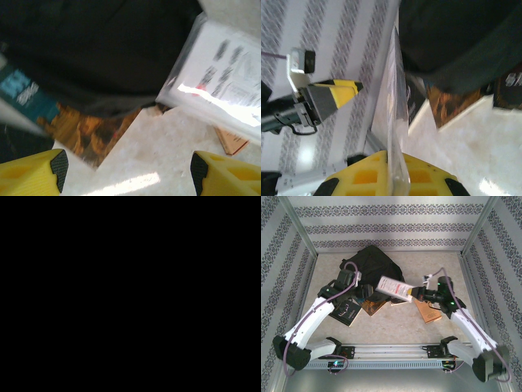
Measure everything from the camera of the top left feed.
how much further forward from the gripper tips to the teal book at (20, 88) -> ~16.2 cm
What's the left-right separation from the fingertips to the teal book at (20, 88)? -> left: 17.1 cm
